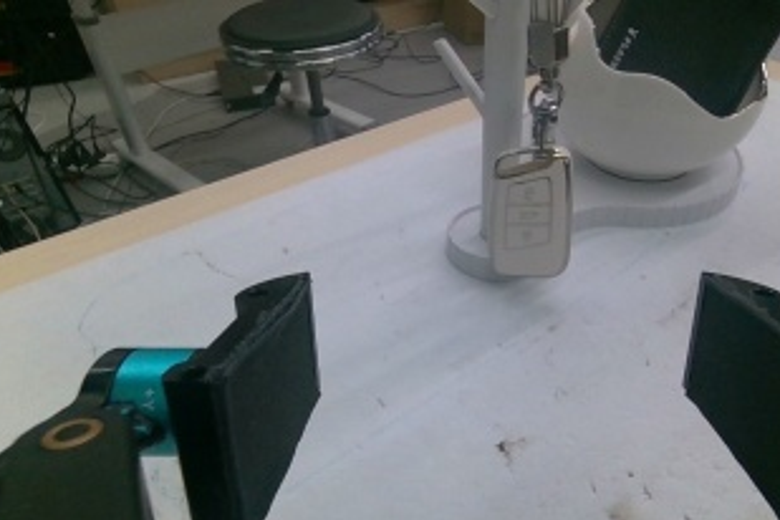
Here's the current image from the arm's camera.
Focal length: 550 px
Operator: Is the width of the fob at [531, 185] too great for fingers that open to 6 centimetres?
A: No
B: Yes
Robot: A
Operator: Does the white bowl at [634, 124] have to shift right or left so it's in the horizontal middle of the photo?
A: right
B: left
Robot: B
